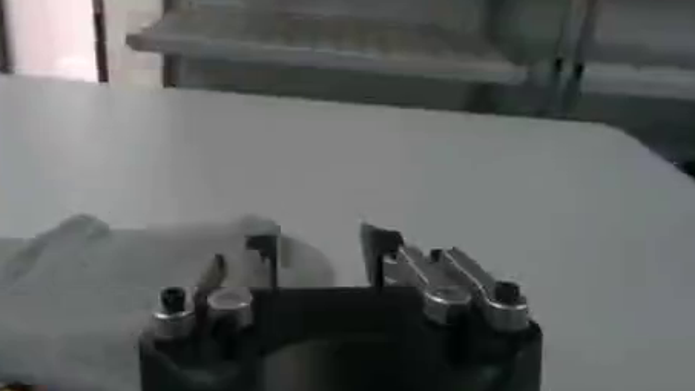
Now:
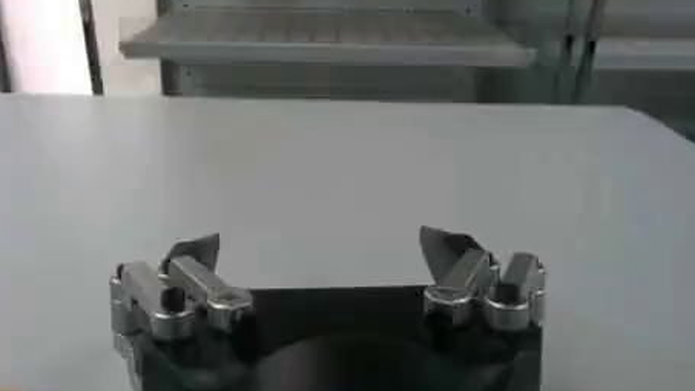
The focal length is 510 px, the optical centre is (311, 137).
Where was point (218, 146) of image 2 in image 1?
[229, 136]
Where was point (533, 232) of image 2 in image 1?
[515, 228]
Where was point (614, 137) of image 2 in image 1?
[594, 151]
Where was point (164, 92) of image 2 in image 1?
[166, 84]
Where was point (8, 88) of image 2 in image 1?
[7, 73]
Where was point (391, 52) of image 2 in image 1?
[389, 62]
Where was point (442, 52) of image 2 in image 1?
[438, 65]
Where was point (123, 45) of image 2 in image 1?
[129, 37]
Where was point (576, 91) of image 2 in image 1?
[563, 110]
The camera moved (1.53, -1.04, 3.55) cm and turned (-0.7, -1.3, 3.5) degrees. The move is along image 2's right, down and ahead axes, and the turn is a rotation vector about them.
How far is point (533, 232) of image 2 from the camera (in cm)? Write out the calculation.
Match in image 1: (515, 228)
Lens distortion: small
With the camera's turn undone = (515, 228) rotated by (0.7, 1.3, -3.5) degrees = (533, 209)
Parallax in y = 209 − 232 = -23 px
Pixels from centre = 209 − 137 = 72 px
Depth = (focal length × move down − pixels from centre × move ahead) / parallax = (510 × (-1.04) − 72 × 3.55) / (-23) = (-530.4 − 255.6) / (-23) = -786 / (-23) = 34.2 cm
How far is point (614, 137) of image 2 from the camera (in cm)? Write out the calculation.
Match in image 1: (594, 151)
Lens distortion: small
With the camera's turn undone = (594, 151) rotated by (0.7, 1.3, -3.5) degrees = (609, 127)
Parallax in y = 127 − 137 = -10 px
Pixels from centre = 127 − 137 = -10 px
Depth = (focal length × move down − pixels from centre × move ahead) / parallax = (510 × (-1.04) − (-10) × 3.55) / (-10) = (-530.4 − (-35.5)) / (-10) = -494.9 / (-10) = 49.5 cm
